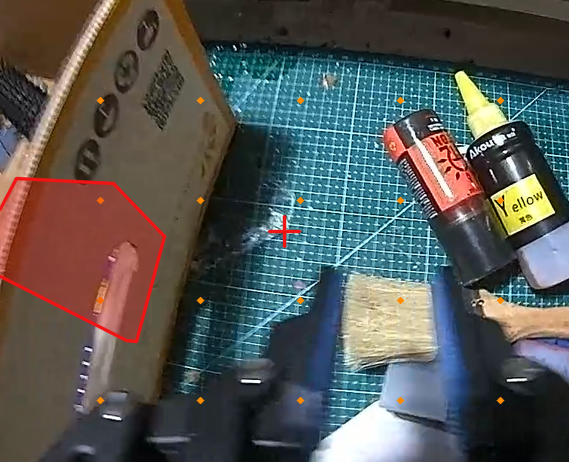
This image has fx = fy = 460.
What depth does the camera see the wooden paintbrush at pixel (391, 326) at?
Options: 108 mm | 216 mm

216 mm

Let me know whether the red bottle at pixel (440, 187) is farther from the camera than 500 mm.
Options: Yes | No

No

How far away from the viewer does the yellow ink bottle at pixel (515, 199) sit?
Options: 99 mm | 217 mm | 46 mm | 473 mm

217 mm

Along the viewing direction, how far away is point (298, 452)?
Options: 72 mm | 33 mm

72 mm

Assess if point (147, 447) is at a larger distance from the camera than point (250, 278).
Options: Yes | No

No

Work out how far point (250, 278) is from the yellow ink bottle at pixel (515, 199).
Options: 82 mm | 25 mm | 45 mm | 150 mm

150 mm

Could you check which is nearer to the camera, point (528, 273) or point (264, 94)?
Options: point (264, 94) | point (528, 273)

point (528, 273)

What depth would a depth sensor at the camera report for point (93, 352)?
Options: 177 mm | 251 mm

177 mm

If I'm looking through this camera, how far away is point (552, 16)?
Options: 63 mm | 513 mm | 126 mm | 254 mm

254 mm

